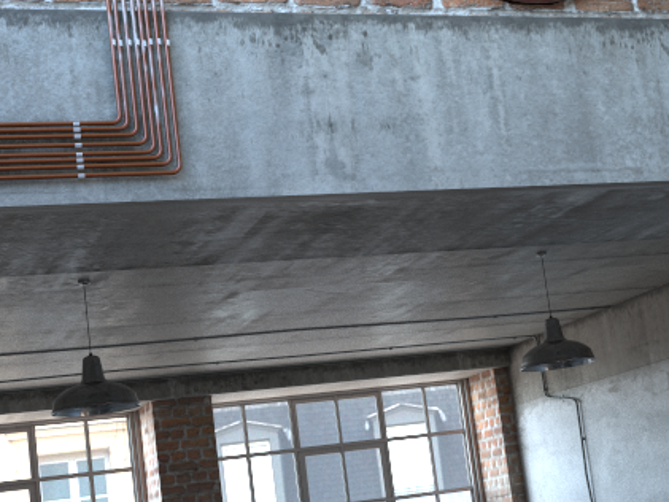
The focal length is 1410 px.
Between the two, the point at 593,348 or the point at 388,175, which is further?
the point at 593,348

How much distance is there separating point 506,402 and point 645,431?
258 cm

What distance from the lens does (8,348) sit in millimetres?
10306

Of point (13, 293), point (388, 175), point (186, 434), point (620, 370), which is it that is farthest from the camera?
point (186, 434)

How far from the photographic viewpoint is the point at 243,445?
14.0m

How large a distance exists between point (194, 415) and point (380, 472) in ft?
7.42

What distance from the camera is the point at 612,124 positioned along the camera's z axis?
535 centimetres

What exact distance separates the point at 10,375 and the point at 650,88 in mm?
7481

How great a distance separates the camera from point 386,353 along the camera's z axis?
1339cm

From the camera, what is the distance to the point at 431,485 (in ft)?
47.5

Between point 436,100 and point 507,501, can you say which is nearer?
point 436,100

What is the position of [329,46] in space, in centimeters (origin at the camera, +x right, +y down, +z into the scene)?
(-1, -73, 506)

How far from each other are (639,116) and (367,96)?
1113mm

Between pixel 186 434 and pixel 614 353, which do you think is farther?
pixel 186 434

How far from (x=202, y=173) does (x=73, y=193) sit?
43 cm

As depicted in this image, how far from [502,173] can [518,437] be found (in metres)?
9.18

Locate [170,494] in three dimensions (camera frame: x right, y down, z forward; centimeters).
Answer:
(-147, 221, 1289)

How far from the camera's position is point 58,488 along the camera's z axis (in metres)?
13.4

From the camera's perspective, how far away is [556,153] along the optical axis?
5.25 metres

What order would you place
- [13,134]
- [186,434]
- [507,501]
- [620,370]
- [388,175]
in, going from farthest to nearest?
[507,501], [186,434], [620,370], [388,175], [13,134]

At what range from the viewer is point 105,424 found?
44.7ft

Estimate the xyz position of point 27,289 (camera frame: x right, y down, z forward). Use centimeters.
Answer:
(-176, 23, 832)

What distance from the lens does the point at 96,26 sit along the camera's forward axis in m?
4.82
